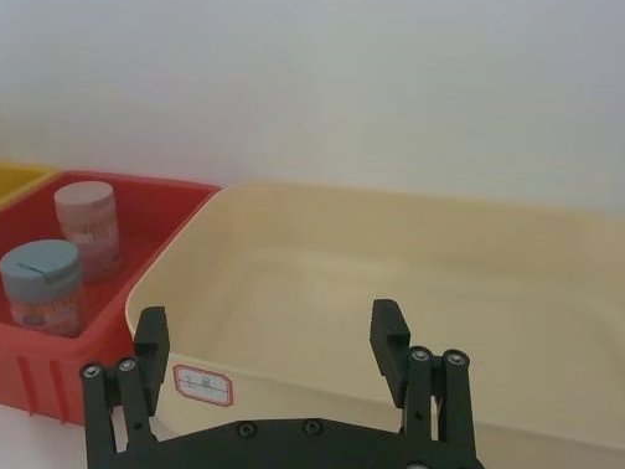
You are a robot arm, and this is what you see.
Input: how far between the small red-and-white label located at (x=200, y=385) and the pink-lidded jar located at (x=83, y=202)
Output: 22.8 cm
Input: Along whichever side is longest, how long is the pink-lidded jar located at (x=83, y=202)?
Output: 8.8 cm
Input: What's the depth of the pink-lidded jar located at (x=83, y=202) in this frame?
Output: 40.2 cm
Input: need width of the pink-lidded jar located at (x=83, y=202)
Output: 4.4 cm
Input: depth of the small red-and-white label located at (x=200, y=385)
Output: 22.6 cm
